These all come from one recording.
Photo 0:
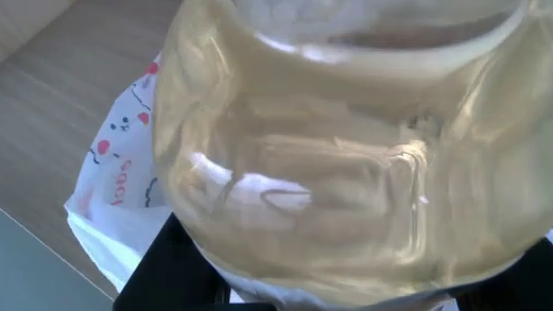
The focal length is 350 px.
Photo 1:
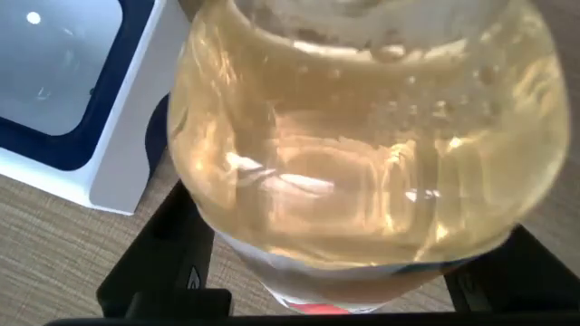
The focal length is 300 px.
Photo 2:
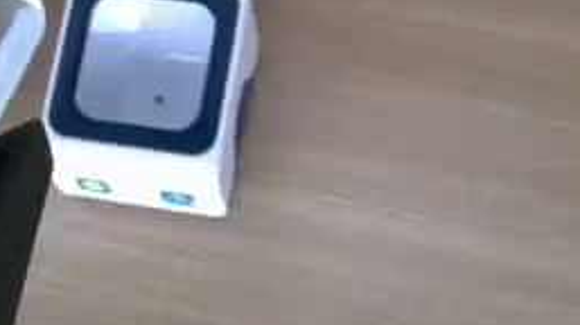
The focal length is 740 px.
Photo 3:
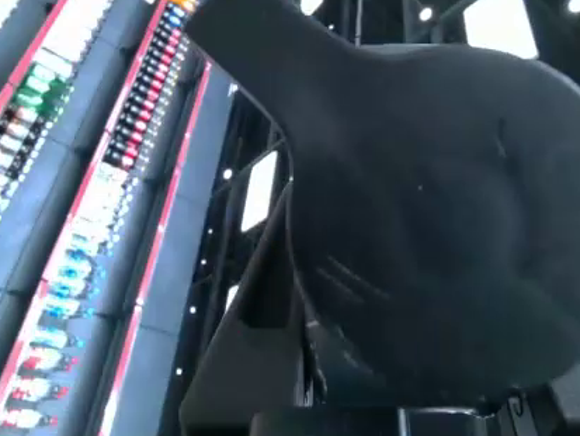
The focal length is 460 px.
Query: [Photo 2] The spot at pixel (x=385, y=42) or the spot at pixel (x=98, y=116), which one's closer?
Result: the spot at pixel (x=98, y=116)
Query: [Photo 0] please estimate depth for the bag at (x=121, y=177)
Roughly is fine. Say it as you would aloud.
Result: twenty-nine centimetres
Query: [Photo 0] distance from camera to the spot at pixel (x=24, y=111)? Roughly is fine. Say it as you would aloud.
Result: forty-four centimetres
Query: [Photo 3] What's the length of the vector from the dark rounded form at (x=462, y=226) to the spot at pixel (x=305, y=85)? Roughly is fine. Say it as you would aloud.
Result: three centimetres
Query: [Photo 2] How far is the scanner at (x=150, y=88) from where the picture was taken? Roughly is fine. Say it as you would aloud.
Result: thirty-seven centimetres
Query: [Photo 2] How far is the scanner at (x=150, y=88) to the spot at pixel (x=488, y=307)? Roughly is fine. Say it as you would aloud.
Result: twenty-one centimetres
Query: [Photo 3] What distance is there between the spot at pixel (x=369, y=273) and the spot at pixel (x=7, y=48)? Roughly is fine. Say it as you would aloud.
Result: two hundred seventy-nine centimetres
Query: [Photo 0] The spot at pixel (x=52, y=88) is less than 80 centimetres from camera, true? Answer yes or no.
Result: yes
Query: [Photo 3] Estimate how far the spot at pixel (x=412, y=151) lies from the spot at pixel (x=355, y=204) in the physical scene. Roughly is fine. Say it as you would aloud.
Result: one centimetre
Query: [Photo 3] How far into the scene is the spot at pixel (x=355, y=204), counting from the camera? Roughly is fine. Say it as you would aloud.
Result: six centimetres
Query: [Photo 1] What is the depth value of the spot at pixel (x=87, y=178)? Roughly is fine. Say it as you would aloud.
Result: twelve centimetres
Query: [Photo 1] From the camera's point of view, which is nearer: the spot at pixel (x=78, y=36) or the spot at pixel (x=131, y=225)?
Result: the spot at pixel (x=78, y=36)
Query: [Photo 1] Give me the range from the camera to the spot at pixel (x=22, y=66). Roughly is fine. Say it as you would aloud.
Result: thirteen centimetres
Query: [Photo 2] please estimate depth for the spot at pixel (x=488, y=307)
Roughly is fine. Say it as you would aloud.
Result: thirty-nine centimetres
